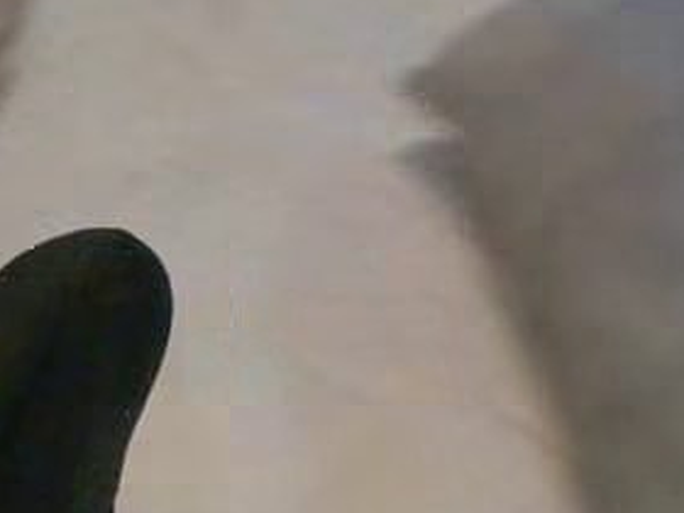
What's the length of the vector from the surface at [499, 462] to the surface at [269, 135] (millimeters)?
It's about 284 millimeters.
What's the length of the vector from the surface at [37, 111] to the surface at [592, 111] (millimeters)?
It's about 418 millimeters.
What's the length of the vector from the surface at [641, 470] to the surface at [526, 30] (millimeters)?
It's about 219 millimeters.
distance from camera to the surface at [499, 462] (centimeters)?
The depth is 38.8 centimeters.
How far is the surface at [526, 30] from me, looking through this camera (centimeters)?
Somewhere near 42.9 centimeters.
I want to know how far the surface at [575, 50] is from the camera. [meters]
About 0.392 meters from the camera.
